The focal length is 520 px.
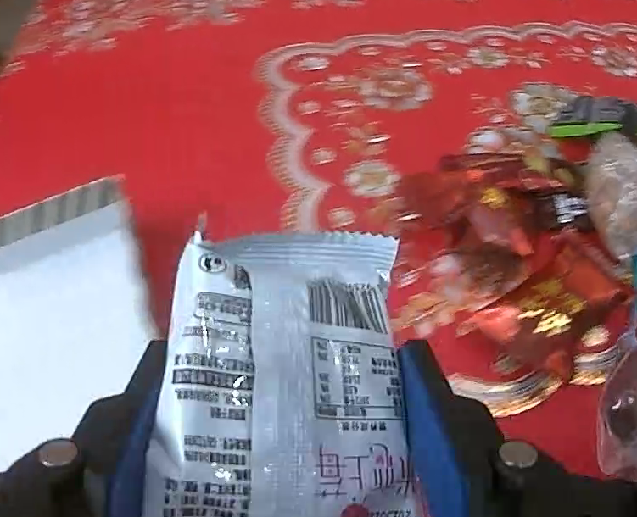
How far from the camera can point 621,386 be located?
0.112 meters

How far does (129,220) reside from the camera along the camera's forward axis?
223 mm

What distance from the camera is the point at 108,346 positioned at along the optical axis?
226 mm

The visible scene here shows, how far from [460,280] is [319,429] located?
16.4cm

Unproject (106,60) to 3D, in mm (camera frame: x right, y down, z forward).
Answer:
(-164, -153, 359)

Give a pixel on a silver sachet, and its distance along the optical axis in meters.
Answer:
[281, 423], 0.096 meters

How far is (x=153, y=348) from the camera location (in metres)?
0.103

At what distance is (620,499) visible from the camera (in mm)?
71

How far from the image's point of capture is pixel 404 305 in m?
0.240

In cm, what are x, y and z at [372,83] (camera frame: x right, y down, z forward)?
(3.7, -11.5, 32.9)

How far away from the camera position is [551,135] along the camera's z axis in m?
0.302

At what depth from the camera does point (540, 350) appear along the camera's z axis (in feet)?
0.669

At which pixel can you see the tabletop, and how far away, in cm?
(157, 108), 32.3 cm

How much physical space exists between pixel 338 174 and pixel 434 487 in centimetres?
21.7

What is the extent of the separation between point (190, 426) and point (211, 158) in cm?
22.8

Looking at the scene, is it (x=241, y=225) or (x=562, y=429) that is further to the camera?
(x=241, y=225)

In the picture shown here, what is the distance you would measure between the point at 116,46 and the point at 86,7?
0.098 meters

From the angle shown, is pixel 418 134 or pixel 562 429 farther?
pixel 418 134

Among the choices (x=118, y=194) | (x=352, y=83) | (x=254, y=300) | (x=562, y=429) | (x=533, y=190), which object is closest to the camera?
(x=254, y=300)
